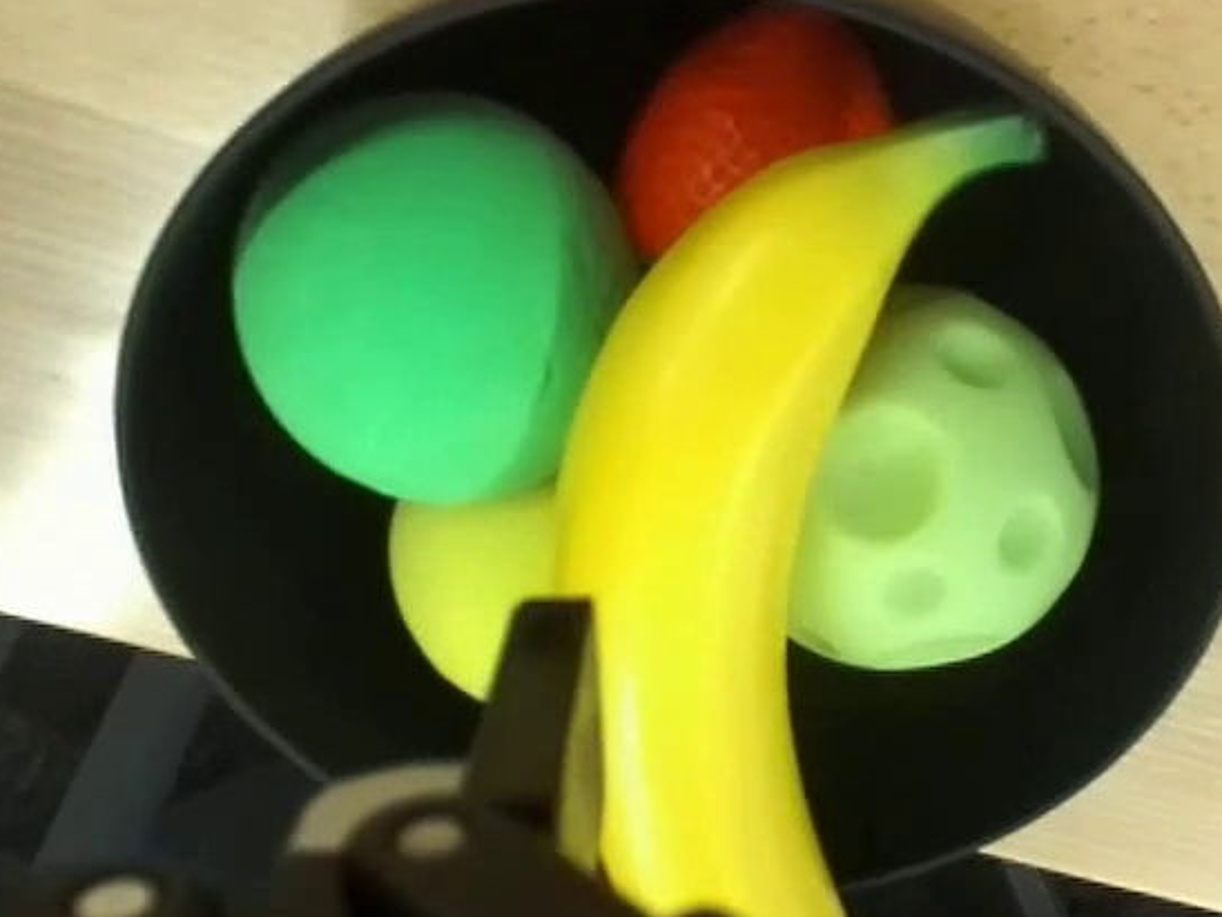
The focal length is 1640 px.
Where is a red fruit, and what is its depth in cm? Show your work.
Location: (770, 92)
Endpoints: (619, 178), (862, 47)
Size in the image = √((862 − 619)² + (178 − 47)²) = 276 px
Real size ≈ 4.1 cm
Depth = focal length × real size ÷ size in the image = 1640 × 4.1 ÷ 276 = 24.4 cm
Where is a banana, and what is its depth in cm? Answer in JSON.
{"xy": [750, 315], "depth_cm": 21.3}
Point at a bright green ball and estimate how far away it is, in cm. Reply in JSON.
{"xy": [433, 275], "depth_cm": 22.8}
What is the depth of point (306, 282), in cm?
22.9
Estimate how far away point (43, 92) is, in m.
0.28
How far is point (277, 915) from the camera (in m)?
0.11
